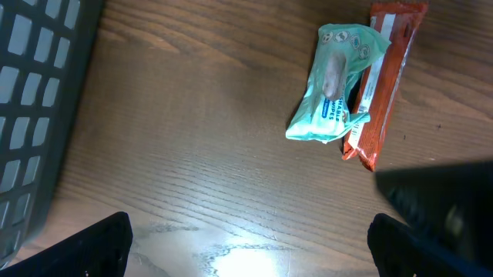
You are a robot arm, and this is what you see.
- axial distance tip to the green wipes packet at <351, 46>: 17 centimetres
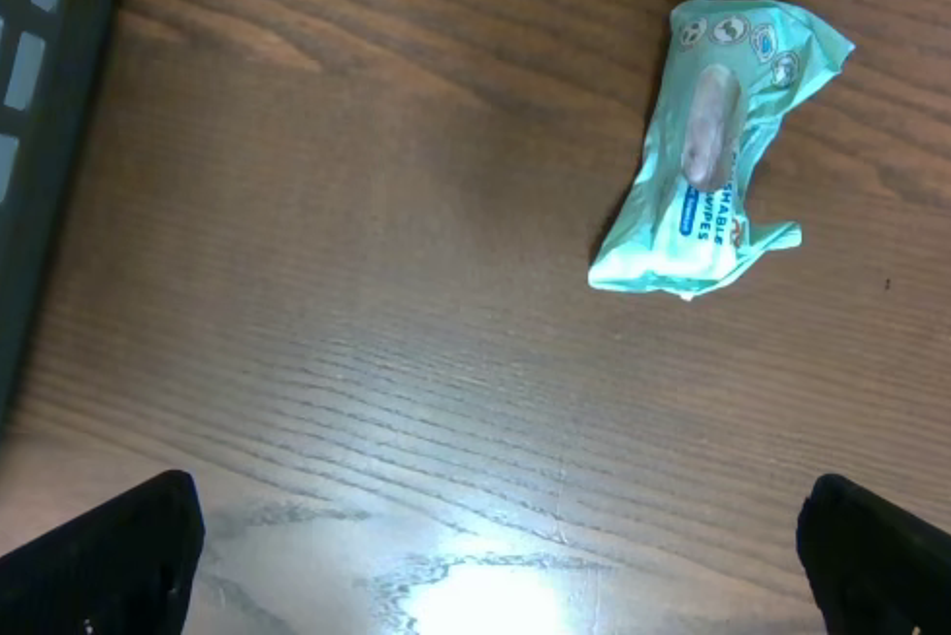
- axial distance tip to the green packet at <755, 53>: 17 centimetres
